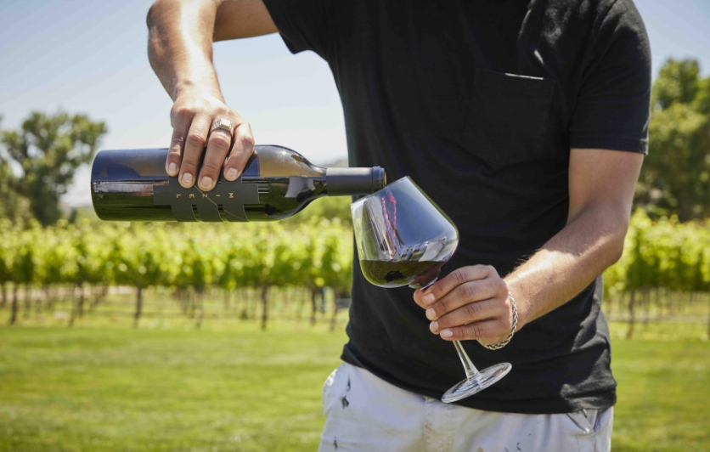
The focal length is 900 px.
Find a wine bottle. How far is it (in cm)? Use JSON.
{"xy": [228, 199], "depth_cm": 91.7}
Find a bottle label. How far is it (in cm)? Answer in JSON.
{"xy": [207, 200], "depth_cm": 91.3}
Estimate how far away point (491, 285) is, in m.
0.847
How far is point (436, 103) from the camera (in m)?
1.129
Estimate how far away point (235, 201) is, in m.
0.922
